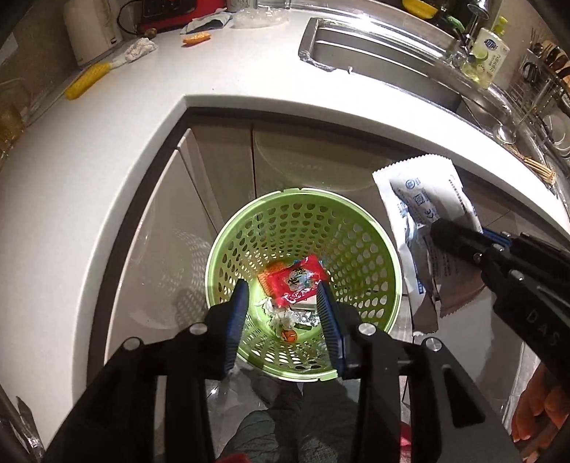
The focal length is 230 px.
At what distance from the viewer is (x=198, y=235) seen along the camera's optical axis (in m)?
0.360

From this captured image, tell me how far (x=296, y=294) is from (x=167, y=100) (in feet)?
1.395

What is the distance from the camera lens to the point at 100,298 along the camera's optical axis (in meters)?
0.133

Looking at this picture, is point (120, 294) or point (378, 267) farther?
point (378, 267)

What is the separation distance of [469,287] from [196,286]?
39.6 cm

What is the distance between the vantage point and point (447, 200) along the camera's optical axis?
10.9cm

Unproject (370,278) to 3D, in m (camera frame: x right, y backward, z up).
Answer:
(0.146, -0.362, -0.081)

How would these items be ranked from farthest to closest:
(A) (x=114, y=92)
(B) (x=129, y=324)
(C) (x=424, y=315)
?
(A) (x=114, y=92)
(B) (x=129, y=324)
(C) (x=424, y=315)

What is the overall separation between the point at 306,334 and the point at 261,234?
270 mm

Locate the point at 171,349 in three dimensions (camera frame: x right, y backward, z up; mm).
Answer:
(-40, -65, -42)

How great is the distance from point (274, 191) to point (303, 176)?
0.066m

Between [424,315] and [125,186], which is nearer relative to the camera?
[424,315]

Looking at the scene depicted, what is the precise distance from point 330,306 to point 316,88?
21.7 centimetres

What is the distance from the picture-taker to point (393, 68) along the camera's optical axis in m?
0.473

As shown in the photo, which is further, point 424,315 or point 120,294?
point 120,294

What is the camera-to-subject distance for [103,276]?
0.443ft

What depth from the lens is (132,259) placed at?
0.182 meters

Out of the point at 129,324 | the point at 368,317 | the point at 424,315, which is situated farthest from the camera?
the point at 368,317

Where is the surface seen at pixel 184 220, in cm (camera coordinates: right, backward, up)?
(-14.0, -29.6, 1.6)

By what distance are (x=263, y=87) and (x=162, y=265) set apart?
23.4 cm

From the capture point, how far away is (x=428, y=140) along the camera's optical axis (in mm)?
193

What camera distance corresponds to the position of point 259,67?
22.0cm

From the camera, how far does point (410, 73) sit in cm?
46.8
